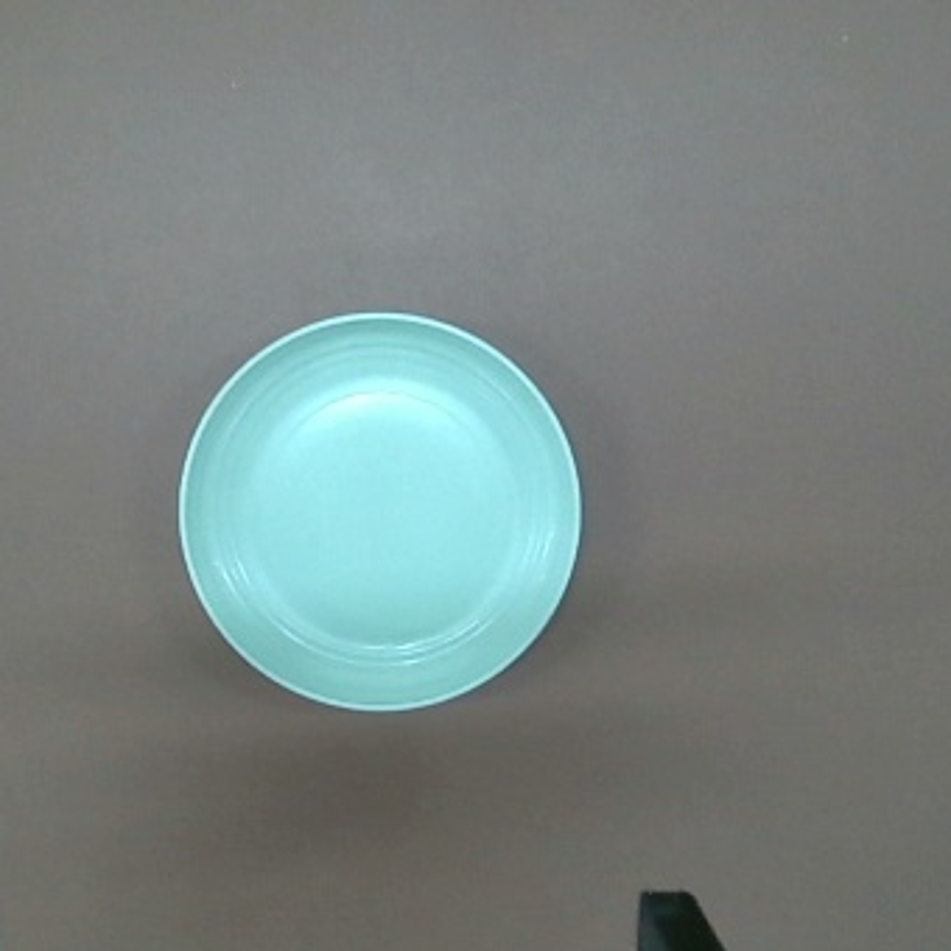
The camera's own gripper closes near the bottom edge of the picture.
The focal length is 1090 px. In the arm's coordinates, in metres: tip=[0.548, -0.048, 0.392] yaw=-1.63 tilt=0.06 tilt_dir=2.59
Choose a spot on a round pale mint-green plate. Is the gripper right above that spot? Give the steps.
Round pale mint-green plate: at (376, 476)
Going straight down, the gripper lands at: (391, 517)
Gap right in the image ~ -0.007 m
Gap up in the image ~ 0.021 m
Image right, in the arm's axes = (cos(yaw), sin(yaw)) = (cos(-1.63), sin(-1.63)) = (-0.059, -0.998)
Image up, in the arm's axes = (-sin(yaw), cos(yaw)) = (0.998, -0.059)
Move = gap right * image right + gap up * image up = -0.007 * (-0.059, -0.998) + 0.021 * (0.998, -0.059) = (0.021, 0.006) m
Goal = tip + move = (0.548, -0.048) + (0.021, 0.006) = (0.569, -0.042) m
Distance to move = sqrt(0.021**2 + 0.006**2) = 0.022 m
Lined up (within 0.02 m)? 0.022 >= 0.02, so no
